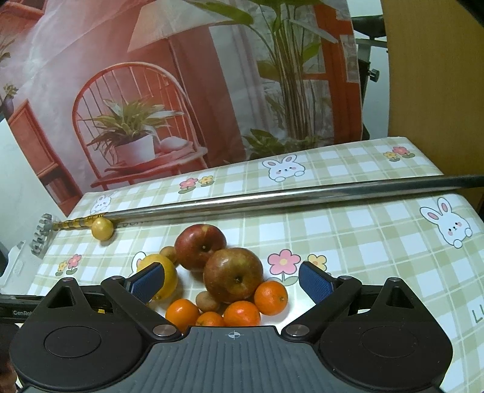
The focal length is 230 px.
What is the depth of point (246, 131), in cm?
63.8
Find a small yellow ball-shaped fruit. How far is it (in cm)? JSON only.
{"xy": [101, 229], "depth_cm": 37.5}
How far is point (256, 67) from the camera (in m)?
0.506
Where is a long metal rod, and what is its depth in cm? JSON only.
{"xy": [407, 186], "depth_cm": 27.8}
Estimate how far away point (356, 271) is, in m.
0.237
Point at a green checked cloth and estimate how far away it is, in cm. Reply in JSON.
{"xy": [424, 245], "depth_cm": 22.2}
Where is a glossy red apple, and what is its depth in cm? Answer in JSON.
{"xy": [195, 245], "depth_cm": 26.9}
